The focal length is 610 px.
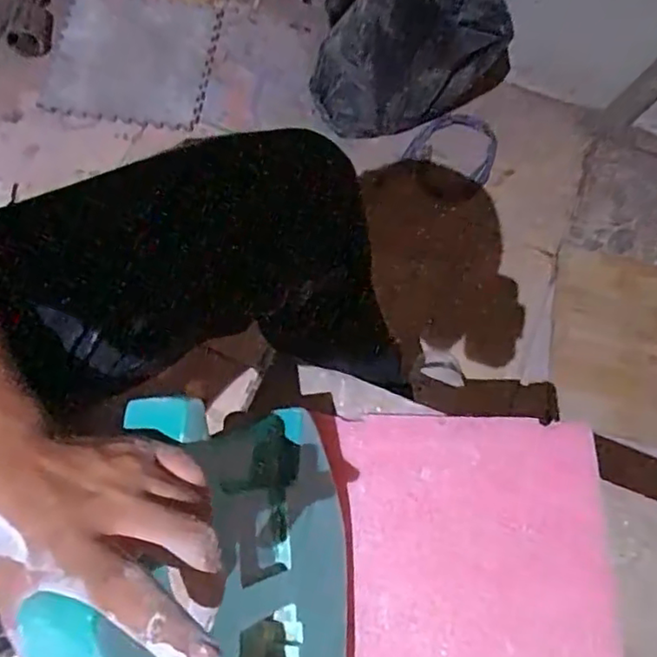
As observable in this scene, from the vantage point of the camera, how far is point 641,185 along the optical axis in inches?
44.43

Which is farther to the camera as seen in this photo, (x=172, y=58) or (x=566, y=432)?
(x=172, y=58)

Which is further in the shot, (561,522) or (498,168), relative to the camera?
(498,168)

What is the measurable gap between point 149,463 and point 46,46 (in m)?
1.104

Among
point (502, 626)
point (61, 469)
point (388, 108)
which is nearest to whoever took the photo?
point (61, 469)

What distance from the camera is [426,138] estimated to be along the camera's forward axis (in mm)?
1096

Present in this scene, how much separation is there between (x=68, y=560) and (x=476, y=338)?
34.68 inches

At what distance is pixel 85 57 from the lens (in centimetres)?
110.9

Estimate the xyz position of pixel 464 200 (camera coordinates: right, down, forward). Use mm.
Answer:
(239, -230, 1096)

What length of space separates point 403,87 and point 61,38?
2.115 feet

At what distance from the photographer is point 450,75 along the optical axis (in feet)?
3.329

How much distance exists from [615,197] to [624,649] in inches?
32.41

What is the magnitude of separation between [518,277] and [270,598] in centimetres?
80.7

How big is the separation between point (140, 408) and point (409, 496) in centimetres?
28.8

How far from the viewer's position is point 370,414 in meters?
0.568

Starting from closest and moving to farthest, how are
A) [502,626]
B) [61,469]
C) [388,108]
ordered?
[61,469] → [502,626] → [388,108]

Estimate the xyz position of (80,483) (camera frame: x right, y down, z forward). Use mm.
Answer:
(-116, 71, 281)

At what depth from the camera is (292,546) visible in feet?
1.394

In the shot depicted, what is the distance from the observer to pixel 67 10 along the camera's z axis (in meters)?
1.115

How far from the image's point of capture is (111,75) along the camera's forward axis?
1111 mm

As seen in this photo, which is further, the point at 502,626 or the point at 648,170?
the point at 648,170

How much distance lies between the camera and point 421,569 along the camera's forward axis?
20.98 inches

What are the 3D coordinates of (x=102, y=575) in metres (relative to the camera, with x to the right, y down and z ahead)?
(-0.089, 0.097, 0.240)
